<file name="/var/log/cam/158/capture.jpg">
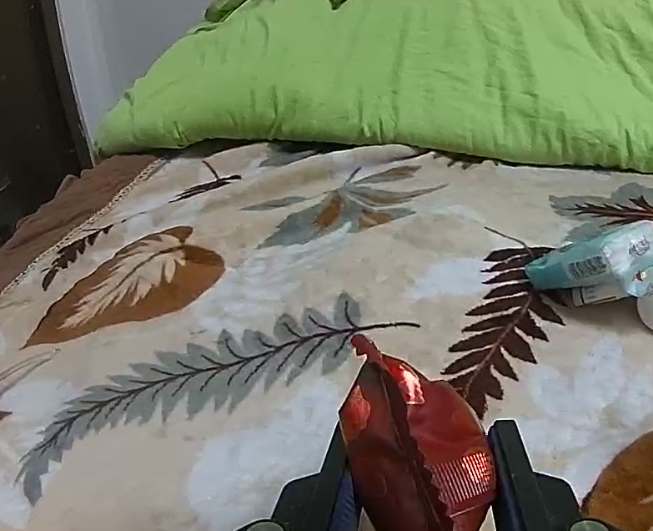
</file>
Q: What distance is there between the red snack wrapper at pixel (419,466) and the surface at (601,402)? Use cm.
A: 18.8 cm
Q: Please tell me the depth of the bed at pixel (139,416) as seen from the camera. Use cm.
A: 26.2 cm
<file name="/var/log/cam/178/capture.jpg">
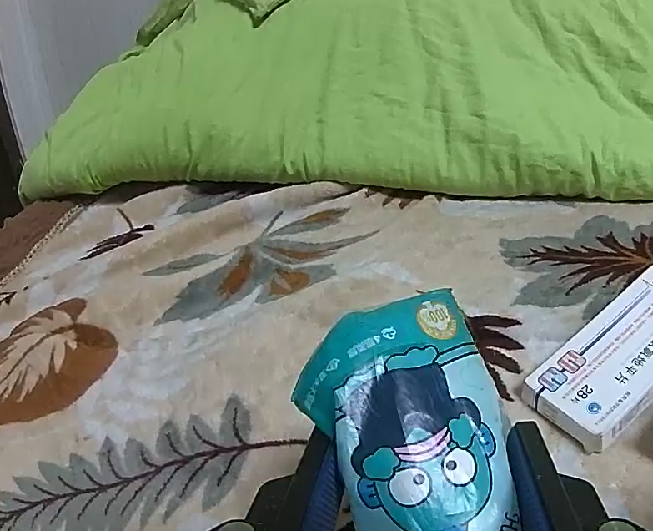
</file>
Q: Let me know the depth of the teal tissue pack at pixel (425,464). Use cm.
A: 9.5 cm
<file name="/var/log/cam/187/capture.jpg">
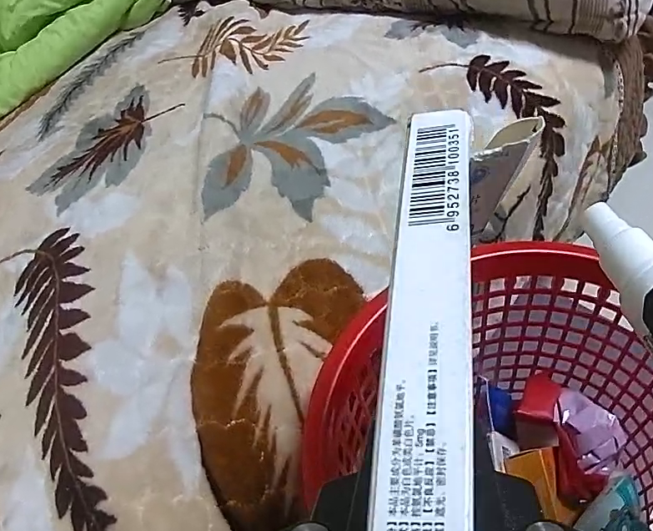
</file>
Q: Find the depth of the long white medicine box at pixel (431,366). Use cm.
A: 7.6 cm
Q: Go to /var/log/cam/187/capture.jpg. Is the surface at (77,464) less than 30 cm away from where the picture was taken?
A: yes
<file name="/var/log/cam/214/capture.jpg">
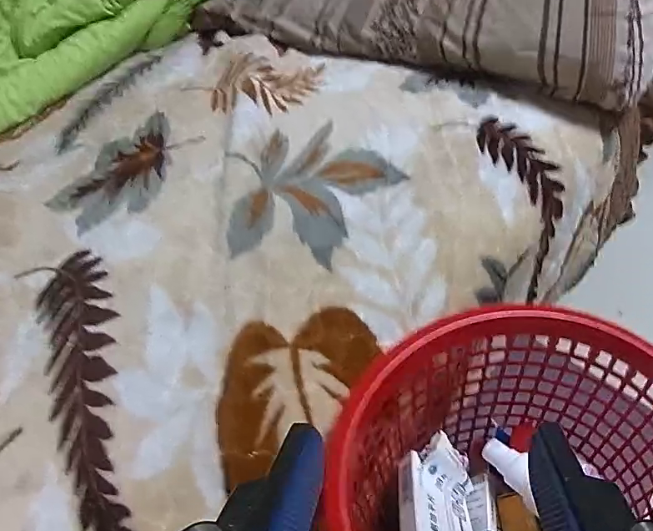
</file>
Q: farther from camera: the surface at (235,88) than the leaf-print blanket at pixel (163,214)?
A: yes
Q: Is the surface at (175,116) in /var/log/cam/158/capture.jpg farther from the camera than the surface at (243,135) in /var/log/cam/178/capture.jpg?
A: yes
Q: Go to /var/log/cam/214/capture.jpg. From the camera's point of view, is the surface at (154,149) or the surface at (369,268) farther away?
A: the surface at (154,149)
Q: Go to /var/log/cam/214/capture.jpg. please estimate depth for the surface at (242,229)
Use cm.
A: 33.9 cm
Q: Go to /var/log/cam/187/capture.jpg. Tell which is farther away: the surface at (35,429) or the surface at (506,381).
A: the surface at (506,381)
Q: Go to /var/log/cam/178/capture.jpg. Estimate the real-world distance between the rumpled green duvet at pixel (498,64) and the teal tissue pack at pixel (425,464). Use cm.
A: 43.1 cm
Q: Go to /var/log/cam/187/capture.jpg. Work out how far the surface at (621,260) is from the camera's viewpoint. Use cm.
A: 15.3 cm
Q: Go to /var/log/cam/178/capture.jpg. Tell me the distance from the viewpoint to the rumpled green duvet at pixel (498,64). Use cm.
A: 43.4 cm
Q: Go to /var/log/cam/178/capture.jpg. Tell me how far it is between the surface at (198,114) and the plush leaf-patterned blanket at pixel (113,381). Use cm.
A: 28.2 cm
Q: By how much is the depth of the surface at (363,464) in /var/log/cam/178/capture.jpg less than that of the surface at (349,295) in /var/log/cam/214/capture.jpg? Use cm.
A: 20.4 cm
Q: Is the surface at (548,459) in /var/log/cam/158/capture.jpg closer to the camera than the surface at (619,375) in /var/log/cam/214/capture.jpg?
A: yes
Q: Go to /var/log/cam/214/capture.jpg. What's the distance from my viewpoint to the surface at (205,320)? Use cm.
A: 28.5 cm
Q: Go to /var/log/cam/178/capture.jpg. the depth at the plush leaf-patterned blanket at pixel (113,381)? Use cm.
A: 29.0 cm
